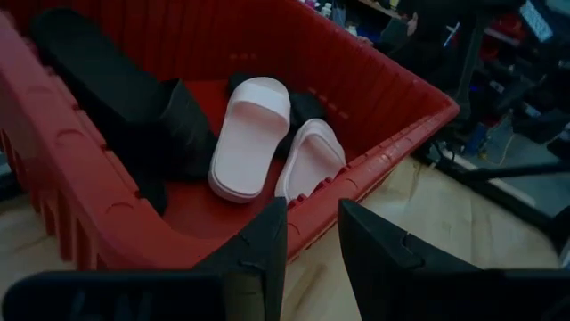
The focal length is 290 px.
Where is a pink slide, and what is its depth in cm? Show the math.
Position in the image: (256, 121)
Endpoints: (221, 131), (276, 147)
Size in pixels = √((276 − 221)² + (147 − 131)²) = 57 px
Physical size ≈ 8.7 cm
Distance = focal length × physical size ÷ size in pixels = 290 × 8.7 ÷ 57 = 44.3 cm
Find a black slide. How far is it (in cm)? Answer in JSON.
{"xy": [147, 116], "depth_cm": 34.0}
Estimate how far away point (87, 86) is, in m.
0.301
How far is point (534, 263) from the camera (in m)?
0.572
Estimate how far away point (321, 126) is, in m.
0.513
